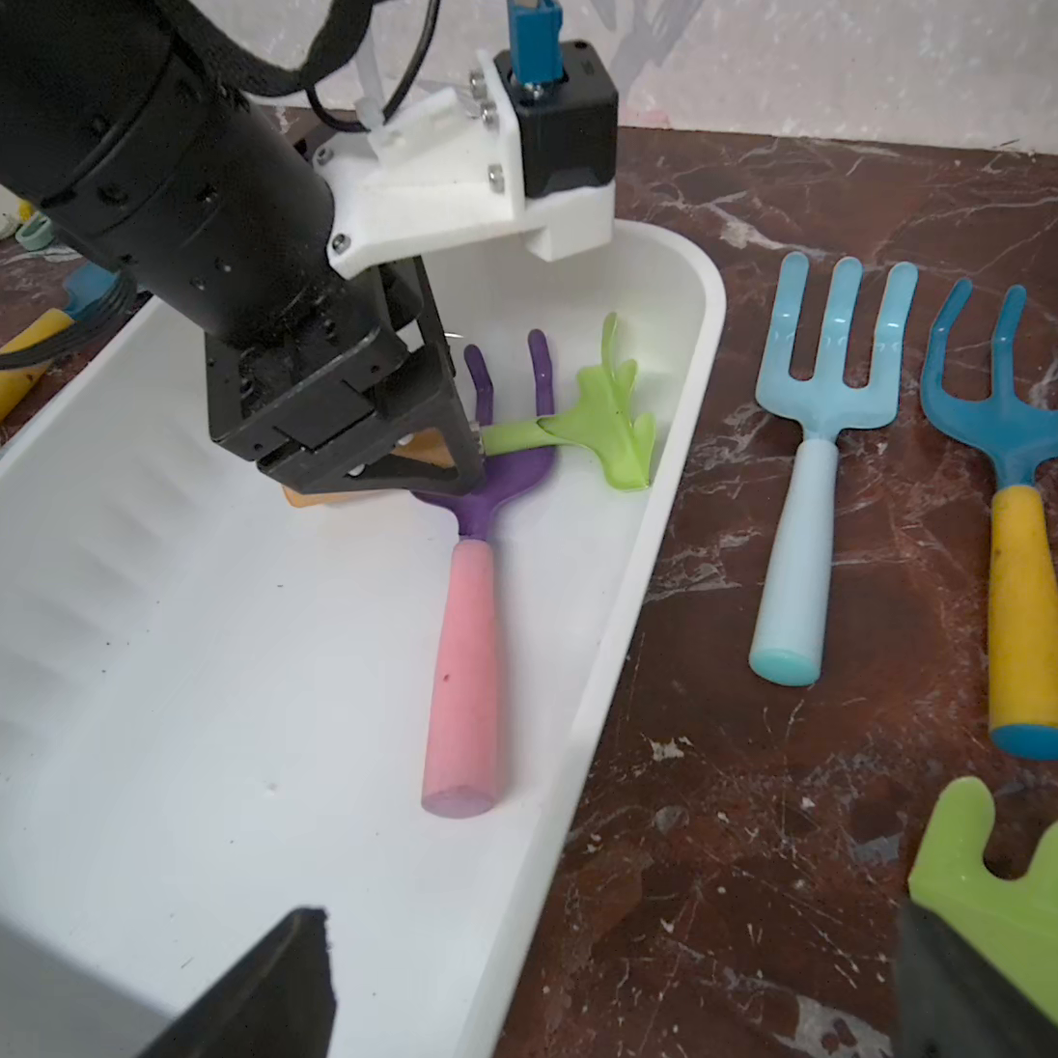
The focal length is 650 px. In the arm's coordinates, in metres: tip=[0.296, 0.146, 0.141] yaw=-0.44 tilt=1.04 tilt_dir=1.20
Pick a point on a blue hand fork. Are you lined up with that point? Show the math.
Blue hand fork: at (1022, 581)
Spot straight below the gripper: (655, 980)
Error right in the image: about 0.140 m
Error up in the image: about 0.118 m
Image right, in the arm's axes = (cos(yaw), sin(yaw)) = (cos(-0.44), sin(-0.44)) = (0.905, -0.426)
Image up, in the arm's axes = (-sin(yaw), cos(yaw)) = (0.426, 0.905)
Move = error right * image right + error up * image up = 0.140 * (0.905, -0.426) + 0.118 * (0.426, 0.905) = (0.177, 0.047) m
Target = tip + move = (0.296, 0.146) + (0.177, 0.047) = (0.473, 0.193) m
Length of the move = sqrt(0.177^2 + 0.047^2) = 0.183 m
Lined up (within 0.02 m)? 0.183 >= 0.02, so no
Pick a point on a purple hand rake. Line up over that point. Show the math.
Purple hand rake: at (466, 633)
Spot straight below the gripper: (655, 980)
Error right in the image: about -0.068 m
Error up in the image: about 0.105 m
Image right, in the arm's axes = (cos(yaw), sin(yaw)) = (cos(-0.44), sin(-0.44)) = (0.905, -0.426)
Image up, in the arm's axes = (-sin(yaw), cos(yaw)) = (0.426, 0.905)
Move = error right * image right + error up * image up = -0.068 * (0.905, -0.426) + 0.105 * (0.426, 0.905) = (-0.017, 0.124) m
Target = tip + move = (0.296, 0.146) + (-0.017, 0.124) = (0.279, 0.270) m
Length of the move = sqrt((-0.017)^2 + 0.124^2) = 0.125 m
Already lined up (within 0.02 m)? 0.125 >= 0.02, so no
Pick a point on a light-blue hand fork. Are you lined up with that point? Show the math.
Light-blue hand fork: at (812, 450)
Spot straight below the gripper: (655, 980)
Error right in the image: about 0.074 m
Error up in the image: about 0.183 m
Image right, in the arm's axes = (cos(yaw), sin(yaw)) = (cos(-0.44), sin(-0.44)) = (0.905, -0.426)
Image up, in the arm's axes = (-sin(yaw), cos(yaw)) = (0.426, 0.905)
Move = error right * image right + error up * image up = 0.074 * (0.905, -0.426) + 0.183 * (0.426, 0.905) = (0.145, 0.134) m
Target = tip + move = (0.296, 0.146) + (0.145, 0.134) = (0.441, 0.280) m
Length of the move = sqrt(0.145^2 + 0.134^2) = 0.197 m
Lined up (within 0.02 m)? 0.197 >= 0.02, so no
